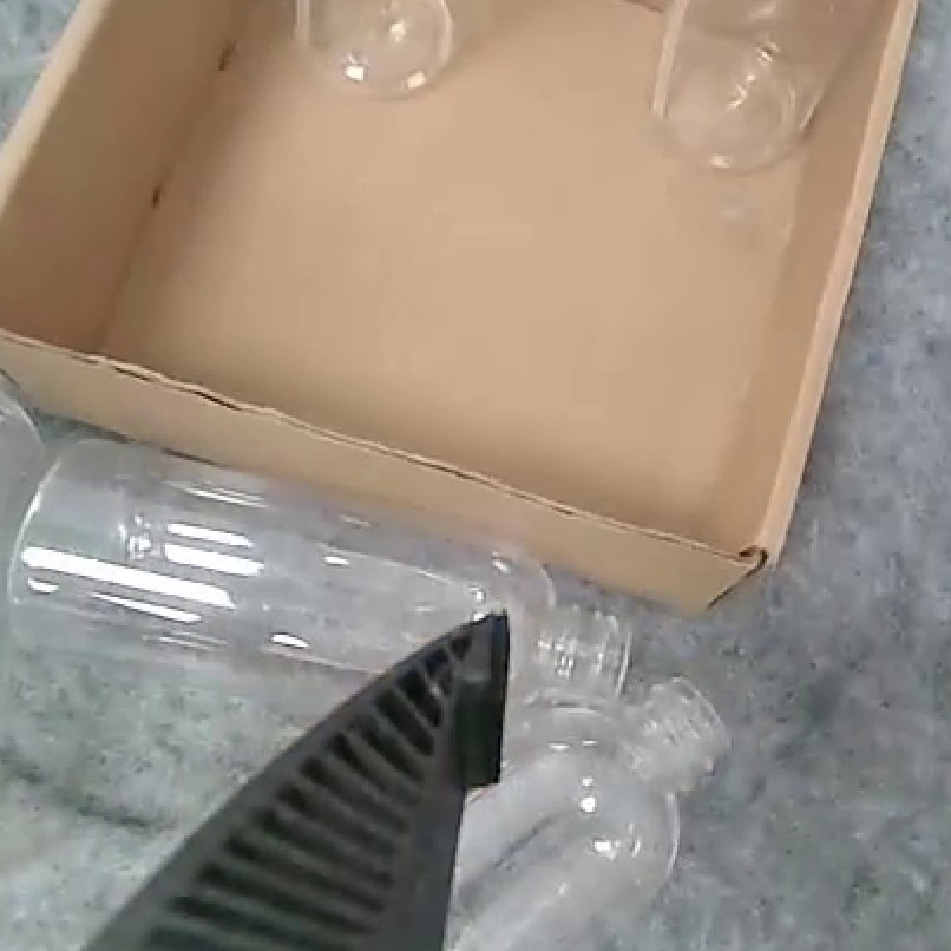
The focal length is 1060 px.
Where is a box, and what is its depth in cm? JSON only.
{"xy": [322, 447], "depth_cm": 20.0}
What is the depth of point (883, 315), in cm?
27.4
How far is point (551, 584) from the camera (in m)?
0.234
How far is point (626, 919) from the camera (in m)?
0.215
